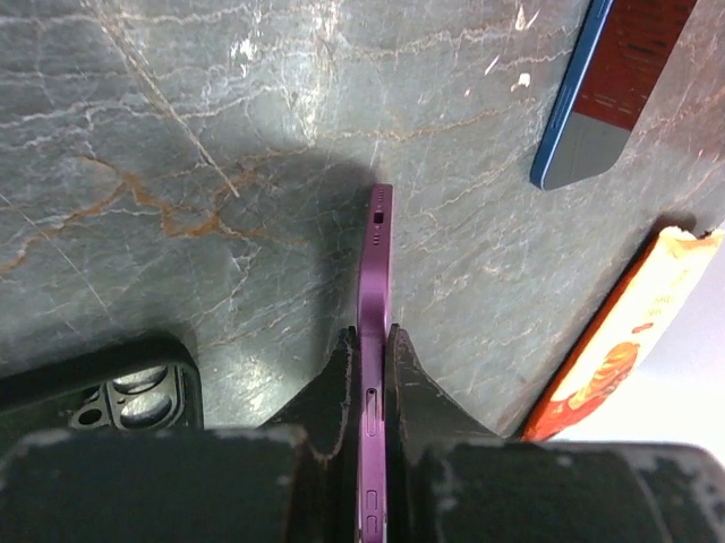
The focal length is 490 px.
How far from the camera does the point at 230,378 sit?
189 millimetres

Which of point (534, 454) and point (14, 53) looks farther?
point (14, 53)

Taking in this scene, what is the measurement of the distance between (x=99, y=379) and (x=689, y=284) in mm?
556

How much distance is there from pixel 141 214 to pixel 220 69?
0.043 metres

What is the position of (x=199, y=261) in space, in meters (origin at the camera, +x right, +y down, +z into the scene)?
(-0.049, -0.003, 0.149)

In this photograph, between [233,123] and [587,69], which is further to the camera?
[587,69]

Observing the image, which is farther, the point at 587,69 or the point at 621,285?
the point at 621,285

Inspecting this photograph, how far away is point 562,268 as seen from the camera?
33.0cm

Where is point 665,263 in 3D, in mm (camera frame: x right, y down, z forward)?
(267, -7, 419)

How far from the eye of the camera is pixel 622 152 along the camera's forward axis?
0.282 meters

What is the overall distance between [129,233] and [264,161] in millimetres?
41

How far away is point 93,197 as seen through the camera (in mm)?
120

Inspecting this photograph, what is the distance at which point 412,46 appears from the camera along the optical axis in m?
0.149

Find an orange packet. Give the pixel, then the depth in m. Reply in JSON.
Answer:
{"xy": [640, 328], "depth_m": 0.494}

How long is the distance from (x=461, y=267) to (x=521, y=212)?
0.142ft

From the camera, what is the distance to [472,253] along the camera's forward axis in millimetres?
245

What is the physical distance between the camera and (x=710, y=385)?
626 mm

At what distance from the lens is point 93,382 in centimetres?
14.2
